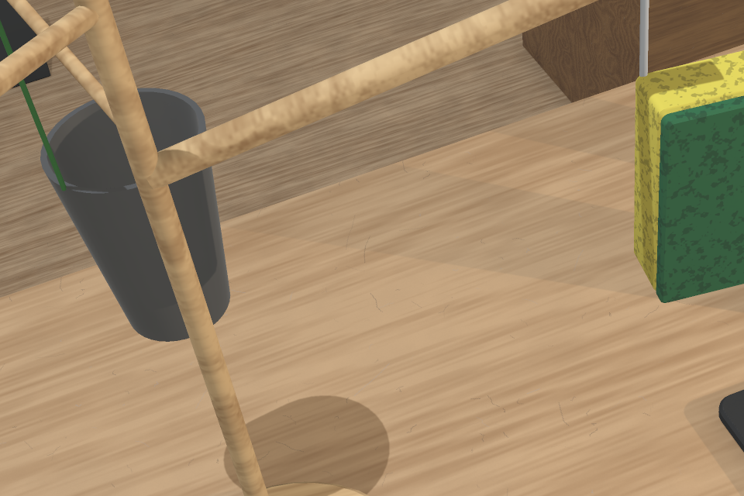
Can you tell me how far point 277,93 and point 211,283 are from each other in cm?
165.5

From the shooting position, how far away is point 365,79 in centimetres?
42.8

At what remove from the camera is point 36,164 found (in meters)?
2.173

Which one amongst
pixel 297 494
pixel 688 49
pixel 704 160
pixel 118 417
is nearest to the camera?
pixel 704 160

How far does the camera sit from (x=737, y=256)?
1.589ft

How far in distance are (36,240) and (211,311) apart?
4.871 ft

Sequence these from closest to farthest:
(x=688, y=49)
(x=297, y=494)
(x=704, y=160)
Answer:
(x=704, y=160), (x=297, y=494), (x=688, y=49)

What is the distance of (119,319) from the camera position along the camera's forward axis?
2.654ft

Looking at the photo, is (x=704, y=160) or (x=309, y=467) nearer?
(x=704, y=160)

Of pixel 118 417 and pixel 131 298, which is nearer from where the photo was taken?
pixel 131 298

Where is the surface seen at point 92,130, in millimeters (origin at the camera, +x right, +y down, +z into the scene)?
(-132, -55, 593)

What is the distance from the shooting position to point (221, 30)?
7.889ft

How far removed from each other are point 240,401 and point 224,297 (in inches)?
5.50

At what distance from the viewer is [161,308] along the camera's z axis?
59.7 centimetres

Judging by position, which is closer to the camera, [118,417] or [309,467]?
[309,467]

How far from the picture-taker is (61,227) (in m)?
2.040

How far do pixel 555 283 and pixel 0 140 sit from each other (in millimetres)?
1666

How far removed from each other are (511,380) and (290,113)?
340 mm

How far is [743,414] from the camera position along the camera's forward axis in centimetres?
67.9

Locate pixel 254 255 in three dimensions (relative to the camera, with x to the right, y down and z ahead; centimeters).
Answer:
(-7.8, 0.5, 83.6)

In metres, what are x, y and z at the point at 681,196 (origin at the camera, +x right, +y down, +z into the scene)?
(0.113, -0.019, 0.457)

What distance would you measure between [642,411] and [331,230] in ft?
0.823

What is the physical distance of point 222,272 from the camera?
0.612 meters
